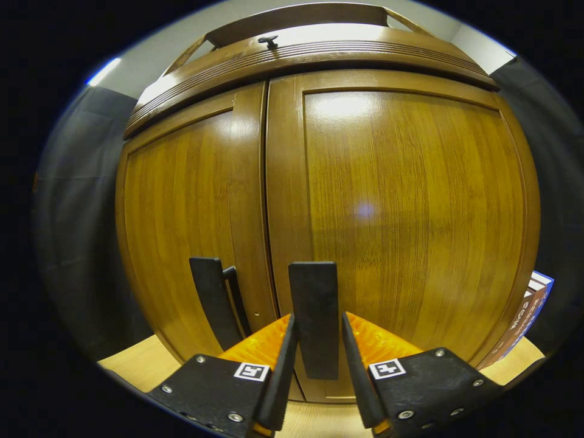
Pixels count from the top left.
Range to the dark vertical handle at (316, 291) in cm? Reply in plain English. Judging by eye, the dark vertical handle at (316, 291) is 12.0 cm from the camera.
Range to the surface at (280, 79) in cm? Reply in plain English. Judging by eye, the surface at (280, 79) is 14.1 cm from the camera.
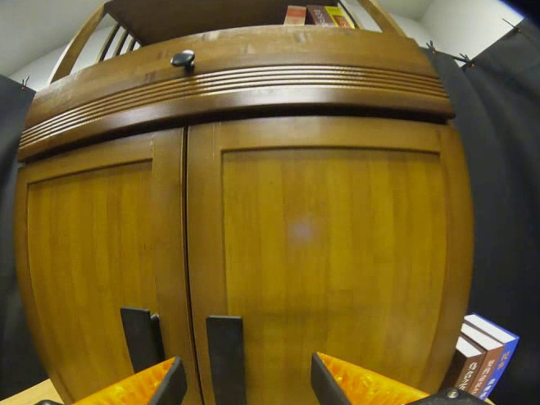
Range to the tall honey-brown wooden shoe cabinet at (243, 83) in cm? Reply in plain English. Judging by eye, the tall honey-brown wooden shoe cabinet at (243, 83) is 22.7 cm from the camera.
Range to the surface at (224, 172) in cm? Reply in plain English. Judging by eye, the surface at (224, 172) is 22.2 cm from the camera.
